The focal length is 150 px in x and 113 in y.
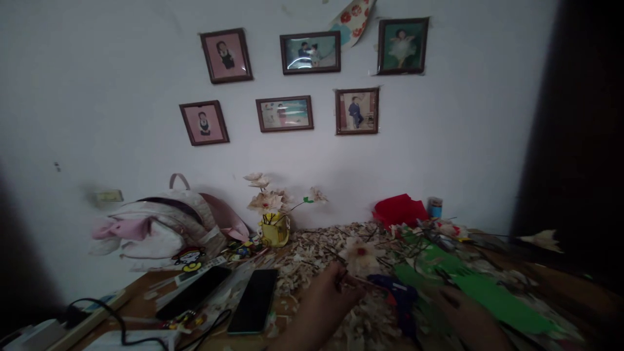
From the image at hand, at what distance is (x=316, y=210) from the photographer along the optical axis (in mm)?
653

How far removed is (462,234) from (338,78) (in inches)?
30.17

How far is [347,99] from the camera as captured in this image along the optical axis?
0.544 metres

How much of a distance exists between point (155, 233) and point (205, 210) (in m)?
0.143

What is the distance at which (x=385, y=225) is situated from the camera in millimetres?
535

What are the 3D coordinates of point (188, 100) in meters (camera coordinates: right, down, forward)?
(-0.466, -0.368, 0.575)

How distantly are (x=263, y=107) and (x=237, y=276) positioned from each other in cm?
73.2

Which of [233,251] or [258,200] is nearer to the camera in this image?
[258,200]

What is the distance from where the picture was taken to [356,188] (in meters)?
0.625

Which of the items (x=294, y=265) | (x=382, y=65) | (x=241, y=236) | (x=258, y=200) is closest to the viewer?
(x=258, y=200)

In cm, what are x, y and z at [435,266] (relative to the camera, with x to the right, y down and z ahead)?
(34.6, 34.4, 42.7)

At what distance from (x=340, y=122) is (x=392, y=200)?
1.512 ft

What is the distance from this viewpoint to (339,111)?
555 mm

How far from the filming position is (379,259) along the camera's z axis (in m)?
0.470

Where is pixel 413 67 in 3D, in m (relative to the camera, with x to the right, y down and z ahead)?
(0.345, -0.478, 0.515)

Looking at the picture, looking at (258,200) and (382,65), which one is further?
(382,65)

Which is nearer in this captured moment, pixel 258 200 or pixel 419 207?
pixel 258 200

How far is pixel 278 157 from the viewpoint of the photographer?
2.011 feet

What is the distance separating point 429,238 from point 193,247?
0.746 m

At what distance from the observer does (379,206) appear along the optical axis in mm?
607

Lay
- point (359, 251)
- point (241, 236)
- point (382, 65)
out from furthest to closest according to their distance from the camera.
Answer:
point (241, 236), point (382, 65), point (359, 251)

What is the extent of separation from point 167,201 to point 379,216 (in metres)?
0.721

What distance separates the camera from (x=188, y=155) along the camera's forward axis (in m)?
0.619
